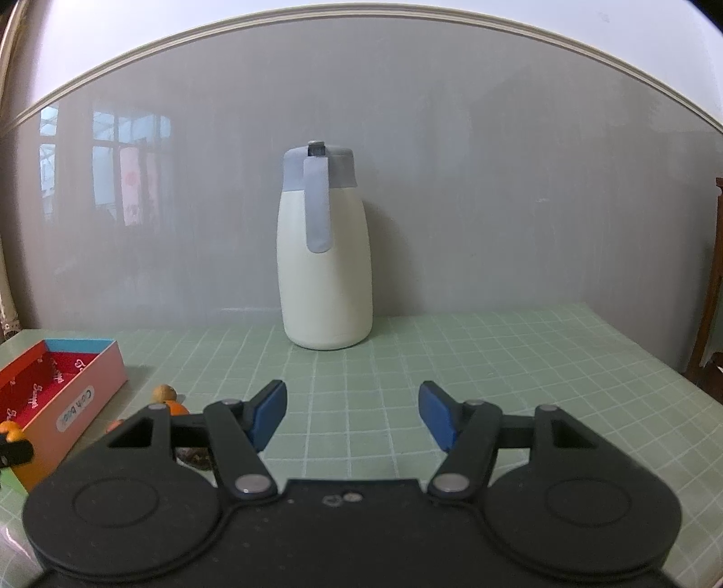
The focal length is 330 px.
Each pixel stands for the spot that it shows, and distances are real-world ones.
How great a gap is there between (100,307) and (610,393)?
0.90 metres

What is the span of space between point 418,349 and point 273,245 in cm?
29.0

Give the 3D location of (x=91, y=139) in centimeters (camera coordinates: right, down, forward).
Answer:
(-53.4, -34.5, 46.2)

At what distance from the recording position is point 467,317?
54.9cm

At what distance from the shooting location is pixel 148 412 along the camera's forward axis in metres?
0.08

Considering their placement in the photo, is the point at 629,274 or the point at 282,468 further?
the point at 629,274

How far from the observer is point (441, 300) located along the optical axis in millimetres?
578

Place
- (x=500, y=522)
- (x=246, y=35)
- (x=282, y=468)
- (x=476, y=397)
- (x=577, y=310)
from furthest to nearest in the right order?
1. (x=577, y=310)
2. (x=246, y=35)
3. (x=476, y=397)
4. (x=282, y=468)
5. (x=500, y=522)

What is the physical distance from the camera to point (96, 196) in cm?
50.3

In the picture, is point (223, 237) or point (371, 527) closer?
point (371, 527)

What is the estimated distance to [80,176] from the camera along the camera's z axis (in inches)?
19.13

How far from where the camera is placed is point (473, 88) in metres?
0.46

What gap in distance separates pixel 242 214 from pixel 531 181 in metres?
0.51

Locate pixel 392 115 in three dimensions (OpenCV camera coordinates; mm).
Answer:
(63, -312, 480)

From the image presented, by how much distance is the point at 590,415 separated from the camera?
278mm

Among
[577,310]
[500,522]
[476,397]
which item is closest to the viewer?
[500,522]

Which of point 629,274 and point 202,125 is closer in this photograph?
point 202,125

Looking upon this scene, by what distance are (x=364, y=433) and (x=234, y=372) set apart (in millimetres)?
201

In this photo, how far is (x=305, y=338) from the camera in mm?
457

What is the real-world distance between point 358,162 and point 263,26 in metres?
0.32

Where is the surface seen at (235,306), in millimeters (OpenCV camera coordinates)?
(-212, -3, 578)

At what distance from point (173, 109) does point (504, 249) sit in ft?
2.11

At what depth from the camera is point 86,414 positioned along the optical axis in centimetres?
28.0
